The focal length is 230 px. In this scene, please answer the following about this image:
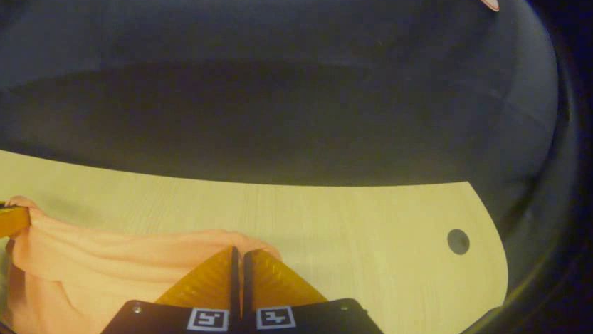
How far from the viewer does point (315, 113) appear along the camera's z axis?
0.262 meters

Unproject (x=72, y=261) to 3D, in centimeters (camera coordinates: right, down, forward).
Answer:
(-23.0, 13.2, 13.6)

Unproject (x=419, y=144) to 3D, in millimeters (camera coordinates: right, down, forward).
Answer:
(193, -34, 314)

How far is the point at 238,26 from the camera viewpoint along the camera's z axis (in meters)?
0.183

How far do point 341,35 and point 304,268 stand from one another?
0.280 metres

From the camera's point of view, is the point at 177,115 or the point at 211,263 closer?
the point at 211,263

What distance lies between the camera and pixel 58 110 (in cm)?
18.9

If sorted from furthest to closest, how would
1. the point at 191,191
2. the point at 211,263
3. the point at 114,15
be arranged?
the point at 191,191 > the point at 114,15 > the point at 211,263

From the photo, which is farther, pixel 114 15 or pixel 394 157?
pixel 394 157

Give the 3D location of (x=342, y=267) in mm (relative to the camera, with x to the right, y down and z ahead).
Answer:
(58, 127, 232)

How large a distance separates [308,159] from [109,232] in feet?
0.906

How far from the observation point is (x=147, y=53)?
0.591 feet

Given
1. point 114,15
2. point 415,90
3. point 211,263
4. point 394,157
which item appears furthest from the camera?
point 394,157

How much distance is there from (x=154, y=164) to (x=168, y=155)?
34mm

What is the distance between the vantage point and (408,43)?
21.1 centimetres

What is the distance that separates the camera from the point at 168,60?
19.2 cm

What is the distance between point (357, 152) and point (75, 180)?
1.439 feet

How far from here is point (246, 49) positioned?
201mm

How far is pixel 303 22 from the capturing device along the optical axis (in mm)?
189

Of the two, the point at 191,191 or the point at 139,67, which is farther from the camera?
the point at 191,191

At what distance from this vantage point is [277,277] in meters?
0.106

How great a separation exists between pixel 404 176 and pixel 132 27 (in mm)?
453

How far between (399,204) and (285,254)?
19.8cm
